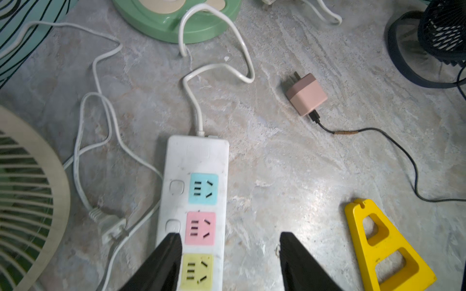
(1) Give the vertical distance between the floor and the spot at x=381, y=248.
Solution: Measured up from the floor, the spot at x=381, y=248 is at 0.6 in.
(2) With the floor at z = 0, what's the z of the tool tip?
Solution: To bring its tips level with the floor, the hand must descend 5.1 in.
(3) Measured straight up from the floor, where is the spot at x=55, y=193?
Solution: Measured up from the floor, the spot at x=55, y=193 is at 1.8 in.
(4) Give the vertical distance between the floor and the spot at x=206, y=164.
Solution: Relative to the floor, the height of the spot at x=206, y=164 is 1.2 in.
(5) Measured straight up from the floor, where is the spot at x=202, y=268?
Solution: Measured up from the floor, the spot at x=202, y=268 is at 1.2 in.
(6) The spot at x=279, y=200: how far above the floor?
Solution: Measured up from the floor, the spot at x=279, y=200 is at 0.0 in.
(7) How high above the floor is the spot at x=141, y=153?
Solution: The spot at x=141, y=153 is 0.0 in above the floor.
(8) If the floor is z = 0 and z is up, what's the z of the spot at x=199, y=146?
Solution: The spot at x=199, y=146 is 1.2 in above the floor.
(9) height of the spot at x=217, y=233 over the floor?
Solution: The spot at x=217, y=233 is 1.2 in above the floor.
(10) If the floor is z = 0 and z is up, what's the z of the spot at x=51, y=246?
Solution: The spot at x=51, y=246 is 1.1 in above the floor.
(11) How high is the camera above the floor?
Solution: The camera is 9.2 in above the floor.
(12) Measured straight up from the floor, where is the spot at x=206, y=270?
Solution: The spot at x=206, y=270 is 1.2 in above the floor.
